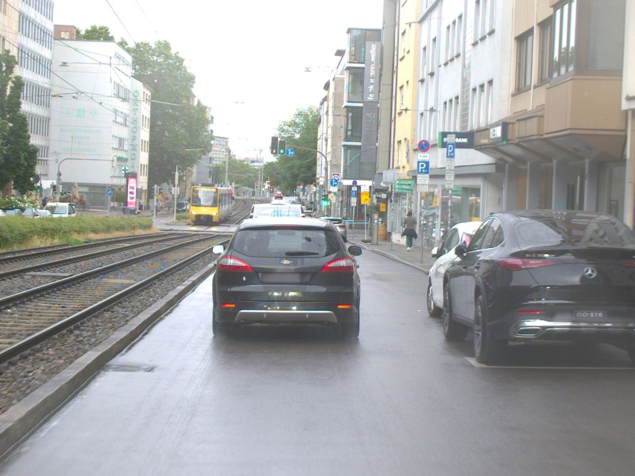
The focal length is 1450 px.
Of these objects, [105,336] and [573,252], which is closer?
[573,252]

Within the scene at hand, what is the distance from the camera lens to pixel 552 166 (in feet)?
122

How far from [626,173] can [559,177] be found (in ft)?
39.0

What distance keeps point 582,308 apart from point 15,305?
35.0ft

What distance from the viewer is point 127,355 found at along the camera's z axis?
14785 millimetres

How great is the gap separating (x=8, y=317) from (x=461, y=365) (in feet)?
26.8

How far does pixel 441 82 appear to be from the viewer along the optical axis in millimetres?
64357

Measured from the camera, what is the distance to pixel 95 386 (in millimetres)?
12474

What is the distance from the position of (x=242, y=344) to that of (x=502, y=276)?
355 cm

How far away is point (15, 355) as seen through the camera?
47.2 feet

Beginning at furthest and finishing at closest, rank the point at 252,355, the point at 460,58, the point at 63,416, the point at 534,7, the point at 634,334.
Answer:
1. the point at 460,58
2. the point at 534,7
3. the point at 252,355
4. the point at 634,334
5. the point at 63,416

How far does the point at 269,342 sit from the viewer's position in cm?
1677

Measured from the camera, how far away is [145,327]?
697 inches

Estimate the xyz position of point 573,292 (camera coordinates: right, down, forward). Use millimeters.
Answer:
(2495, 526, 14223)

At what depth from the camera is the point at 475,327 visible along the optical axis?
17.7 metres

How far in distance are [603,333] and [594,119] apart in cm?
1317

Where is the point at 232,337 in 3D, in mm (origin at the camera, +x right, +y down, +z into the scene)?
(-998, 1171, 17108)

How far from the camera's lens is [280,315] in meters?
16.5

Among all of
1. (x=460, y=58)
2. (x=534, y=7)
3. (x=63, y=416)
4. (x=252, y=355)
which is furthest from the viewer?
(x=460, y=58)

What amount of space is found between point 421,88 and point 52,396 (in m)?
65.8

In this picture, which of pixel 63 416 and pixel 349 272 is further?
pixel 349 272

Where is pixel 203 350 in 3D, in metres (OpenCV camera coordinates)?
(-1.30, 1.28, 16.54)

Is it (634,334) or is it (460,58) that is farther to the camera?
(460,58)
